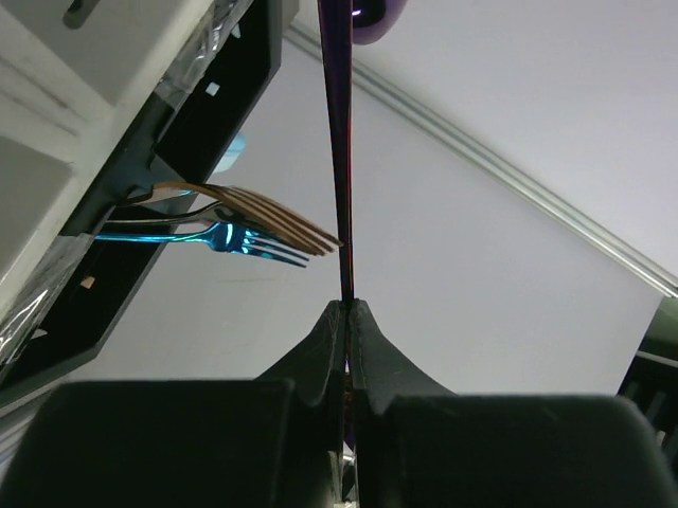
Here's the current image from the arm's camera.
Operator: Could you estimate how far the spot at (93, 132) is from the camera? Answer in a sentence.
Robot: The spot at (93, 132) is at a depth of 0.10 metres.
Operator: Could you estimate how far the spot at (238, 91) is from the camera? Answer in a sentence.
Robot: The spot at (238, 91) is at a depth of 0.21 metres.
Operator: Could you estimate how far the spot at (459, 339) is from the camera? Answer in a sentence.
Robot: The spot at (459, 339) is at a depth of 0.81 metres.
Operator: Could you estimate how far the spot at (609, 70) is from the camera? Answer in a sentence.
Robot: The spot at (609, 70) is at a depth of 0.48 metres.
